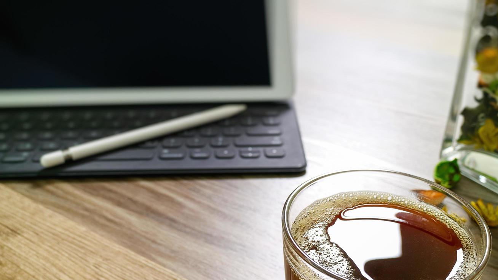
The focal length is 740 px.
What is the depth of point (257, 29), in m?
0.615
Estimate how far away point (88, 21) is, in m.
0.604
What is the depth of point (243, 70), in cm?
62.4
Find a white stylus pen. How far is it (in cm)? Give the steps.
Position in the image: (140, 134)
Edge pixels: (41, 163), (246, 105)
Size in the image = √((246 − 41)² + (163 − 105)²) = 213 px
Real size ≈ 16.0 cm
Distance from the camera = focal length × real size ÷ size in the image = 740 × 16.0 ÷ 213 = 55.6 cm
